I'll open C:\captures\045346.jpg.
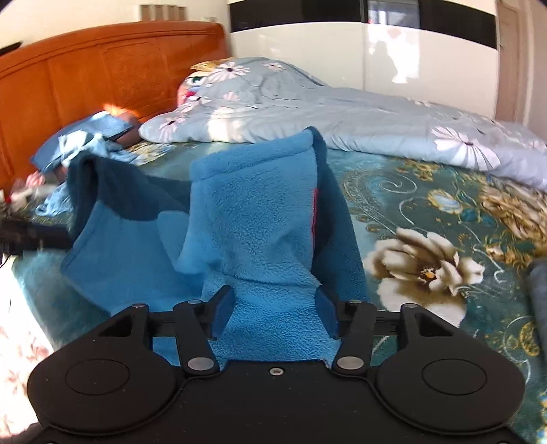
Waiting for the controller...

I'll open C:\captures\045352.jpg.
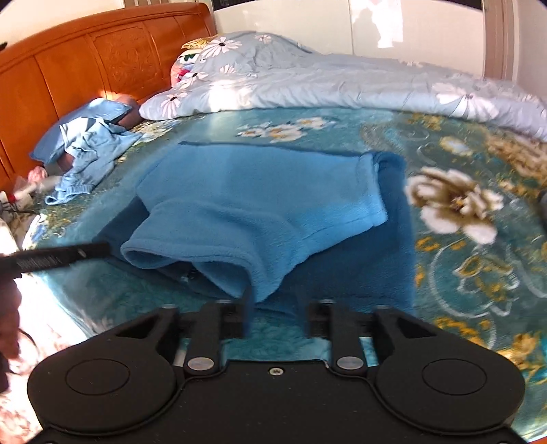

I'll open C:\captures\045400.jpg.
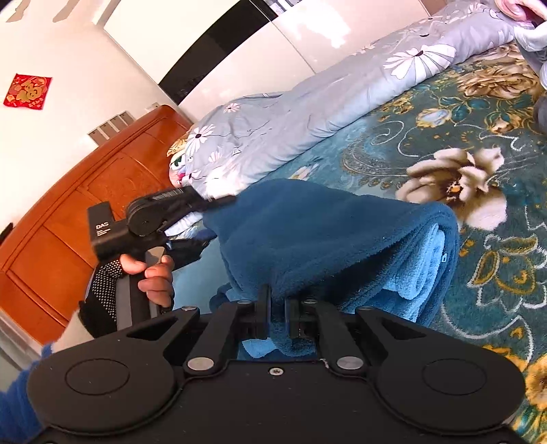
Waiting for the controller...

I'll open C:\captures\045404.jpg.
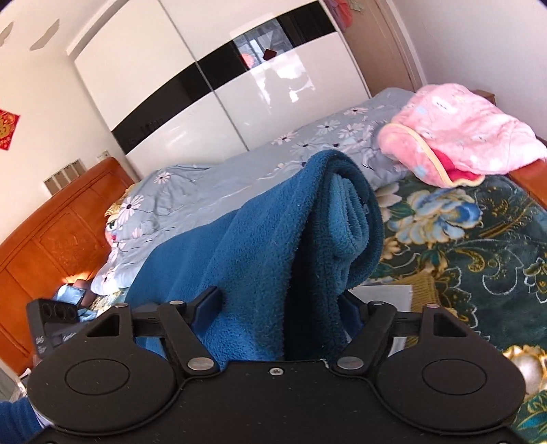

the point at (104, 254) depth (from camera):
1.42 m
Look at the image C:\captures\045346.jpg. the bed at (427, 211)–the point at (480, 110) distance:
1.72 m
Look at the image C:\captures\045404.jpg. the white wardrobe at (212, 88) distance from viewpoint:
1.70 m
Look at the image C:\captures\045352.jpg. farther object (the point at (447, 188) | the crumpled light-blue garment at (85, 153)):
the crumpled light-blue garment at (85, 153)
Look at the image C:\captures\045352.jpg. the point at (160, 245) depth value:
0.19 m
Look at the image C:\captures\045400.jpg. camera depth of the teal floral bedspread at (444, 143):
0.29 m
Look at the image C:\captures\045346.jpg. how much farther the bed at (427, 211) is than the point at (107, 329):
0.30 m
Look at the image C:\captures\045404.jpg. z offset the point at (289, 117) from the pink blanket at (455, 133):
1.31 m
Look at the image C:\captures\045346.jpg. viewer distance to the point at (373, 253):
0.30 m
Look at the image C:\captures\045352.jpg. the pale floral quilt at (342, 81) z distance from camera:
0.64 m
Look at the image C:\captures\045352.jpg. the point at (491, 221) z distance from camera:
0.24 m
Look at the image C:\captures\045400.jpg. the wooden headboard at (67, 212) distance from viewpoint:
0.87 m
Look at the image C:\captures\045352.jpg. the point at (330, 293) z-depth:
0.19 m
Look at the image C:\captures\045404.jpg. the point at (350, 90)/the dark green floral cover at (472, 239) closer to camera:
the dark green floral cover at (472, 239)
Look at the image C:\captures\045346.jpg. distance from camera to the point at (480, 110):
1.25 m
